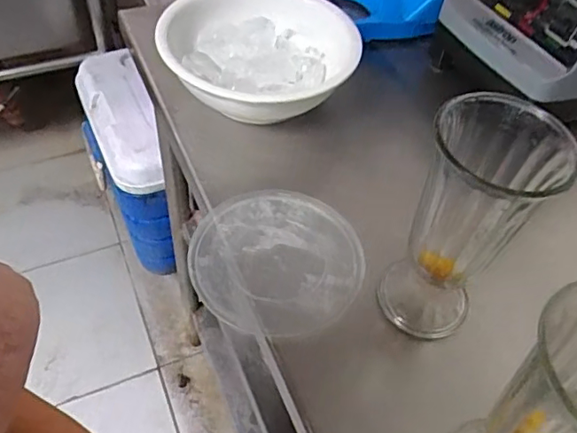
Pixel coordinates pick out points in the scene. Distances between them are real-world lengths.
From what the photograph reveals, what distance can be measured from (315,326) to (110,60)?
3.452 feet

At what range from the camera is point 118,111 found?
3.867 feet

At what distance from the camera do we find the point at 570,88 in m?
0.57

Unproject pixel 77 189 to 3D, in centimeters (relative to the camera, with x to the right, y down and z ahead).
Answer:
(-65.6, -8.4, 172.6)

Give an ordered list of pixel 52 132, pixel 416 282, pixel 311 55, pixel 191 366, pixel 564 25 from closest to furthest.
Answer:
pixel 416 282, pixel 564 25, pixel 311 55, pixel 191 366, pixel 52 132

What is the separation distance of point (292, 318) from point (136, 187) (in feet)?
2.39

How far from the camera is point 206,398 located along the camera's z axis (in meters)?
1.30

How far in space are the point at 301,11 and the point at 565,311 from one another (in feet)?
1.59

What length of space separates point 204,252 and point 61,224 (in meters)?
1.42

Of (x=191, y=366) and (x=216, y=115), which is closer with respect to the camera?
(x=216, y=115)

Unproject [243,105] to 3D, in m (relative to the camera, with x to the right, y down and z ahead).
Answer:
(-0.043, -0.107, 0.528)

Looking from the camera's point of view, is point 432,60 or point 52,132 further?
point 52,132

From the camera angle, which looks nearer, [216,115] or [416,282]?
[416,282]

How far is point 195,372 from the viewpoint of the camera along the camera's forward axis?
134.3 cm

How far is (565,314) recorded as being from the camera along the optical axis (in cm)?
27.7

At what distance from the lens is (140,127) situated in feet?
3.62

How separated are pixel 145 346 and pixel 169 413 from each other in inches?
7.18

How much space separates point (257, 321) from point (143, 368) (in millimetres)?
1022

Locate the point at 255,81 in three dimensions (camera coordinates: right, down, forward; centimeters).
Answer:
(-3.5, -14.6, 59.6)

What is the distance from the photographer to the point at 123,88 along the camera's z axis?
1224 mm

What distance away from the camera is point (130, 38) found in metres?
0.71

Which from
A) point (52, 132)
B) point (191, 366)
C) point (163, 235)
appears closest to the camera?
point (163, 235)

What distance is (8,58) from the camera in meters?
1.40
